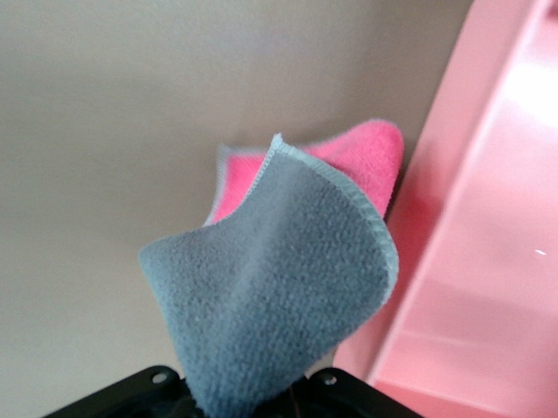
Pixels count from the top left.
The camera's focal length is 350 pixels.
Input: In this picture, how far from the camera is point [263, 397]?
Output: Roughly 9.2 cm from the viewpoint.
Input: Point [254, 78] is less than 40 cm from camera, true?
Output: Yes.
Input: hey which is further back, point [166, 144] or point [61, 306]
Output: It would be point [61, 306].
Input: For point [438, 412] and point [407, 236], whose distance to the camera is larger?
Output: Point [438, 412] is deeper.
